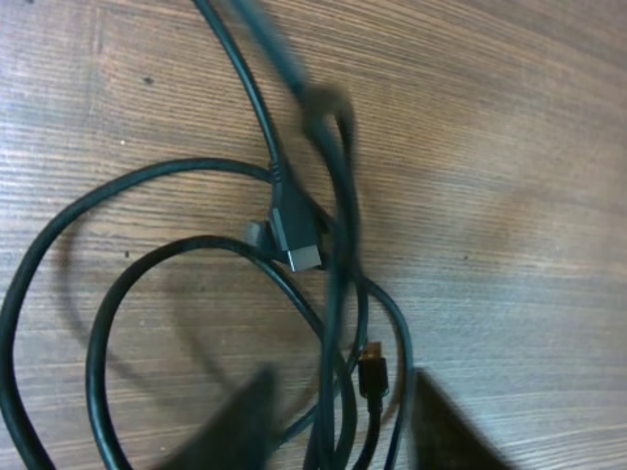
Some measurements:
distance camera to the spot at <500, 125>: 0.250 m
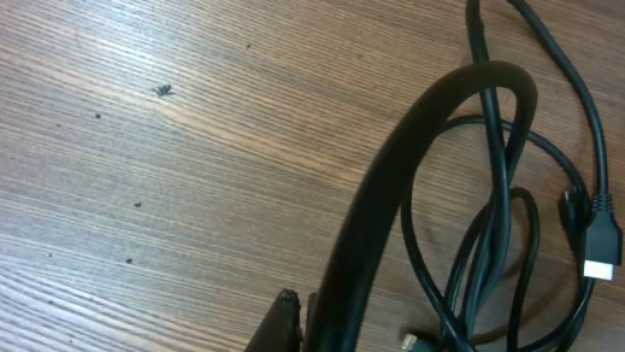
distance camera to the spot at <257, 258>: 0.252 m
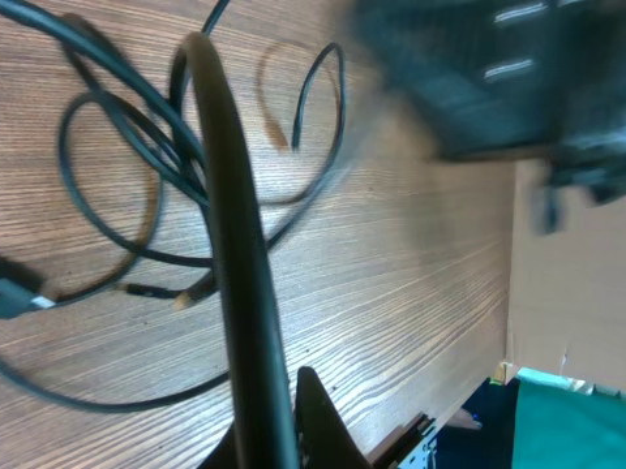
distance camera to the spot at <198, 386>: 0.333 m
